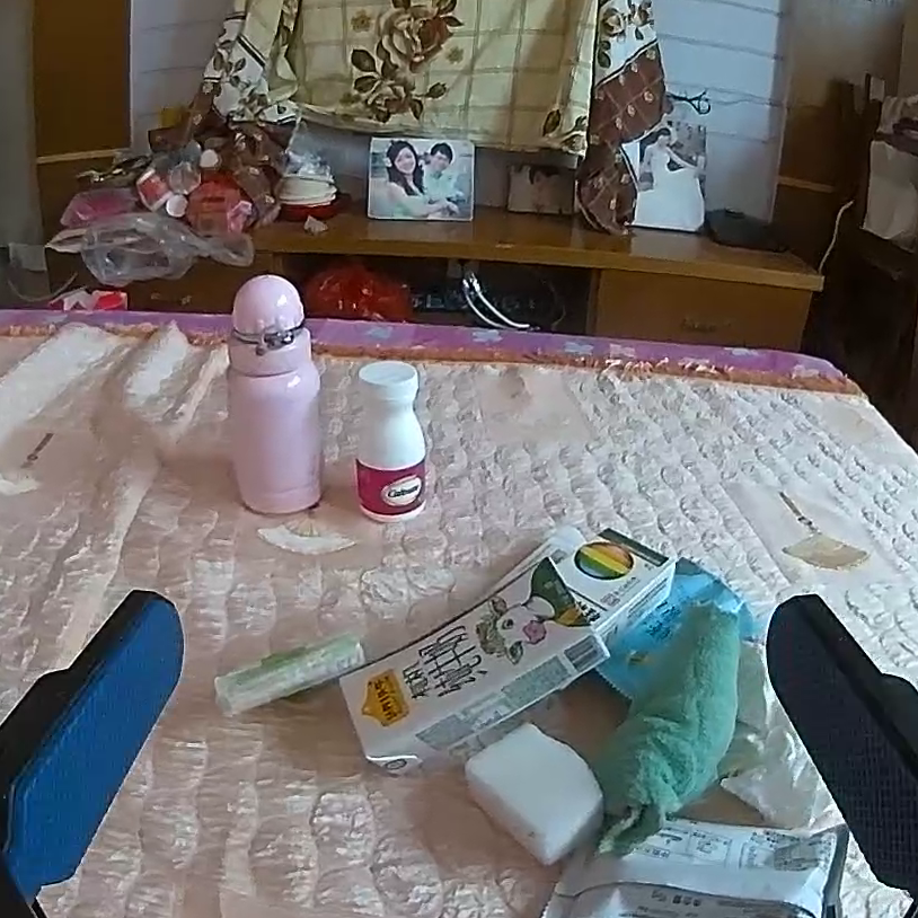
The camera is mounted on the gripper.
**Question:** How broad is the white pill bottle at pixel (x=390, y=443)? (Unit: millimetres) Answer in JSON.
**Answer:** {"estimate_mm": 47}

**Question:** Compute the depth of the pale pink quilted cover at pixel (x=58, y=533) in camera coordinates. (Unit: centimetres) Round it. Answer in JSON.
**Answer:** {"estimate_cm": 44}

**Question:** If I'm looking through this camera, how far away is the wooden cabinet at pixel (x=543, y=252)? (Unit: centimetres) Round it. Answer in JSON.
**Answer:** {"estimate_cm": 150}

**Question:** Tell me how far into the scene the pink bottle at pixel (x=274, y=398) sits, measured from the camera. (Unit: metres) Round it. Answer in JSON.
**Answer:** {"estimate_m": 0.45}

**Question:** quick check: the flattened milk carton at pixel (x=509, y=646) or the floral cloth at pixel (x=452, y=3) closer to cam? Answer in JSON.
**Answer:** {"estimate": "flattened milk carton"}

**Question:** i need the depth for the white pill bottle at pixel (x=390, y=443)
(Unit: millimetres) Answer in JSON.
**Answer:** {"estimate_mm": 466}

